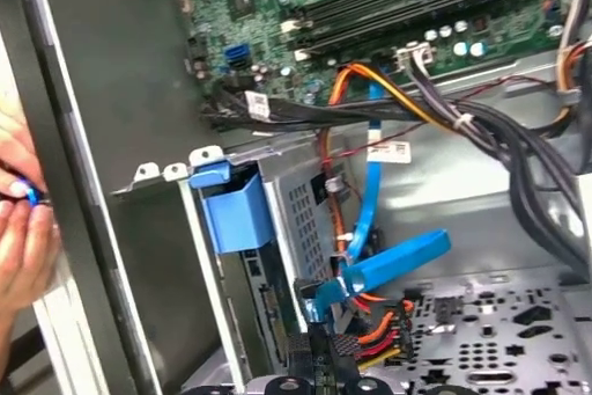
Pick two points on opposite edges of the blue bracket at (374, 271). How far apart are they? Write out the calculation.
True size ~ 1.2 cm
Endpoints: (367, 259), (382, 284)
Size in the image = sqrt((382 - 367)**2 + (284 - 259)**2) = 29 px
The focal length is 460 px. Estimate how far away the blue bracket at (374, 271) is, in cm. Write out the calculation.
Depth = focal length * true size / size in the image = 460 * 1.2 / 29 = 19.0 cm
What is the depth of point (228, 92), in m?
0.318
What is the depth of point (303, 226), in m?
0.232
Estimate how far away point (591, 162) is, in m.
0.215
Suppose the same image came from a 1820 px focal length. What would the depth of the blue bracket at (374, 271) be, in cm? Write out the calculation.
Depth = focal length * true size / size in the image = 1820 * 1.2 / 29 = 75.3 cm
